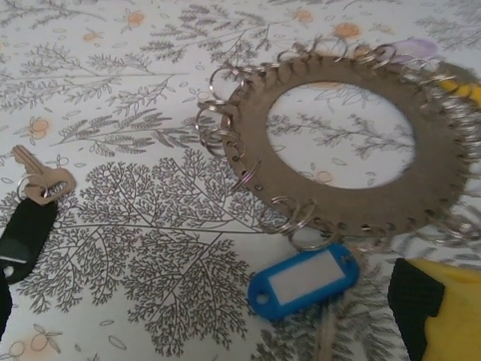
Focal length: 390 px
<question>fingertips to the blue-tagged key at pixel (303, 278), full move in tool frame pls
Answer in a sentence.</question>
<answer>In the gripper's frame, the offset from the fingertips to the blue-tagged key at pixel (303, 278) is 0.047 m right, 0.056 m down and 0.056 m forward.</answer>
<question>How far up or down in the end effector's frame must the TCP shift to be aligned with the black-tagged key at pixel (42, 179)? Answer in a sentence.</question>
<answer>The up/down offset of the black-tagged key at pixel (42, 179) from the tool axis, in gripper coordinates, is 0.044 m down.</answer>
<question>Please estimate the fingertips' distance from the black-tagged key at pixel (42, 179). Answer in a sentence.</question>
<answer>From the fingertips, the distance to the black-tagged key at pixel (42, 179) comes to 0.154 m.</answer>
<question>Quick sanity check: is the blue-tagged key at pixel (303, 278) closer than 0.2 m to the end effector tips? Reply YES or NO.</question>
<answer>YES.</answer>
